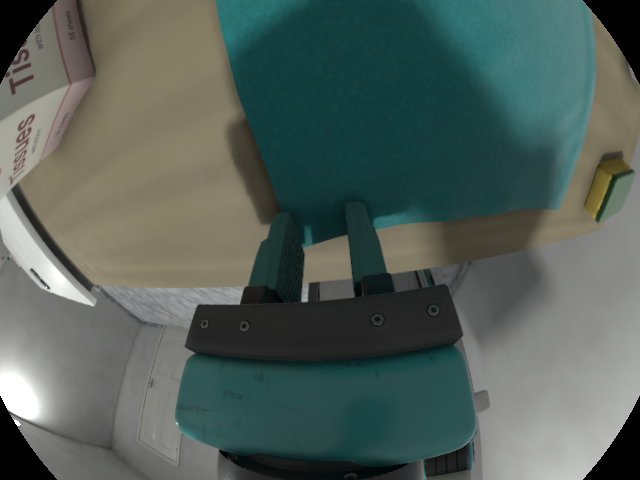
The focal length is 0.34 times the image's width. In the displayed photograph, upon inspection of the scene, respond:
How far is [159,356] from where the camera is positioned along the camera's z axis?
2248 millimetres

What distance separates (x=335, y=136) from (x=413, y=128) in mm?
41

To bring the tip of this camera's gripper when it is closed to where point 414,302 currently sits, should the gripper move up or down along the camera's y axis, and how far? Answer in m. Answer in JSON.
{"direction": "down", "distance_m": 0.024}

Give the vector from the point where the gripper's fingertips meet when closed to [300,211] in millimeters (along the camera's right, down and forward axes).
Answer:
(-14, -13, 1)

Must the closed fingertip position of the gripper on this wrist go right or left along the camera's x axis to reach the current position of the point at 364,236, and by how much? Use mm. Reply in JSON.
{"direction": "right", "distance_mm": 18}

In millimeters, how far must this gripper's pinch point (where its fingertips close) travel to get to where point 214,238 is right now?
89

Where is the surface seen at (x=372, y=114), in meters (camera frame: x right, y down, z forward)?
(0.026, -0.061, 0.090)

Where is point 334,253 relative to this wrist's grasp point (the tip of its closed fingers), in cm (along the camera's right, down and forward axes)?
(1.0, 1.6, 3.5)

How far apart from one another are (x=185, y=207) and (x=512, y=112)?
0.23 metres

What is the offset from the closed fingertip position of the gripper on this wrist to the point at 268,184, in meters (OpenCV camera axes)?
(-0.033, -0.028, -0.007)

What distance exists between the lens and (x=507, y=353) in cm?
77.4

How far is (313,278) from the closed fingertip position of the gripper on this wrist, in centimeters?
7.1

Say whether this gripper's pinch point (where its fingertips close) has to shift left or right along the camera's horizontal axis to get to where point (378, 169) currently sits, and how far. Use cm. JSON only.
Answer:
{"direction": "right", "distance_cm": 3.1}

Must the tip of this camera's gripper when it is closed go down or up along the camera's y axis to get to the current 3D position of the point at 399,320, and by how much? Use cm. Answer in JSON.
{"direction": "down", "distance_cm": 2.9}

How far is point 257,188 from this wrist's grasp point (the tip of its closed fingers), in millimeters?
49

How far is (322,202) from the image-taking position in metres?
0.13

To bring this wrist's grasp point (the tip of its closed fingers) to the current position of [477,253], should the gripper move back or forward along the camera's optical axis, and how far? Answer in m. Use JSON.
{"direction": "forward", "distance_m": 0.034}

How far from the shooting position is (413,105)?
8.4 centimetres

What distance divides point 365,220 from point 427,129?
0.198ft

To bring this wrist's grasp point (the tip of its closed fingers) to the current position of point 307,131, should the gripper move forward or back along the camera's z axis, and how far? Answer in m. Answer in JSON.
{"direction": "back", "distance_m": 0.033}
